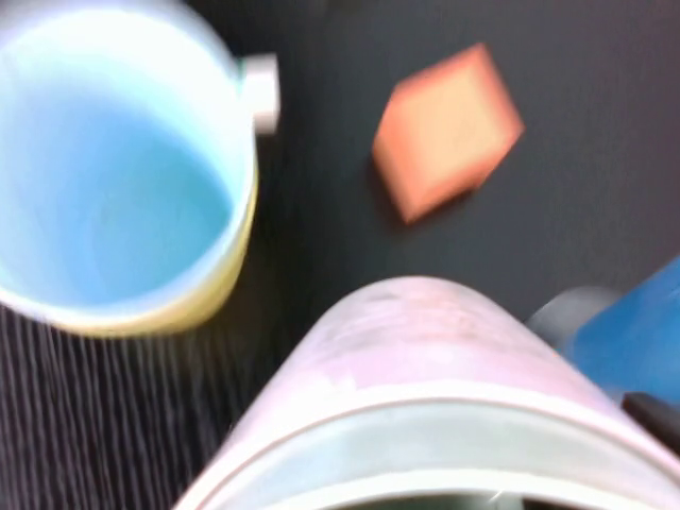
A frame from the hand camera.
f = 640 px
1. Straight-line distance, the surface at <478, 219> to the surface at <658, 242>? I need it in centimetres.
My estimate is 9.0 cm.
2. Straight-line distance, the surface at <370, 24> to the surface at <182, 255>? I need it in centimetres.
My estimate is 15.4 cm.
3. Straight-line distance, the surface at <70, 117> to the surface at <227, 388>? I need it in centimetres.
My estimate is 13.6 cm.
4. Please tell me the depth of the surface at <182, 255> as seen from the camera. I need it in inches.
Depth: 9.9 in.
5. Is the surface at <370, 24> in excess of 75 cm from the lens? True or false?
false
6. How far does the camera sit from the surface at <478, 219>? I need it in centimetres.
30.7 cm from the camera.
